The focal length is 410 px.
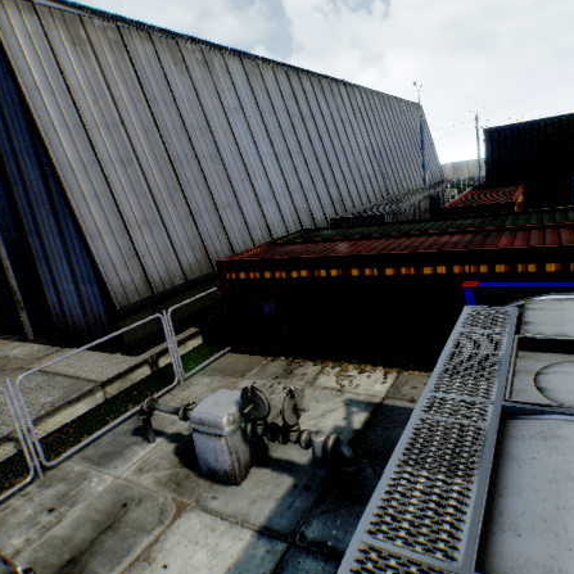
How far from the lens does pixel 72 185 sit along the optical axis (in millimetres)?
12533

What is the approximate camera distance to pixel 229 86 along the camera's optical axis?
19.6m

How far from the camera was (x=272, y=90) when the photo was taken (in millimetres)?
22652

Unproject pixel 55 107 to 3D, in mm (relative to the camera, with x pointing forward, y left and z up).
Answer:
(12640, 6926, 5450)

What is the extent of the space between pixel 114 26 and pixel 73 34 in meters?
1.96

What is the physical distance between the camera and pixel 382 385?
967 centimetres

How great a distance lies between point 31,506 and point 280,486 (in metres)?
4.64

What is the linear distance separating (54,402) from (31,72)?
9441 millimetres

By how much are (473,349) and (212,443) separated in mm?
4810

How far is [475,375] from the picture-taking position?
3.82 meters

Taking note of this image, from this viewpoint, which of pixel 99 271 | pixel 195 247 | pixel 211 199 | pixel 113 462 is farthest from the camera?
pixel 211 199

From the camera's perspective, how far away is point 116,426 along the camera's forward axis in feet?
33.2

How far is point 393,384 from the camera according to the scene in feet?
31.6

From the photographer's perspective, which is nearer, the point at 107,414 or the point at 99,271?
the point at 107,414

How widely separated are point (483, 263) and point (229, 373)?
288 inches

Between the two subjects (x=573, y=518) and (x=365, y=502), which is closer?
(x=573, y=518)

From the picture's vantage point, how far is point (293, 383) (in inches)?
416

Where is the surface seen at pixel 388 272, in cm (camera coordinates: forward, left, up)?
(961, -243, 35)

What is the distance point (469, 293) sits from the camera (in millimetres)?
6039

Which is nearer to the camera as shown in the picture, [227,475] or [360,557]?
[360,557]

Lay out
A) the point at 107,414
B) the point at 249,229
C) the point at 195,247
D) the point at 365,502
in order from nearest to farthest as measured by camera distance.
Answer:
1. the point at 365,502
2. the point at 107,414
3. the point at 195,247
4. the point at 249,229

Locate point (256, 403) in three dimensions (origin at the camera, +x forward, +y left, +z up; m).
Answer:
(6.98, 0.49, -1.94)

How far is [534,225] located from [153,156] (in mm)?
12642
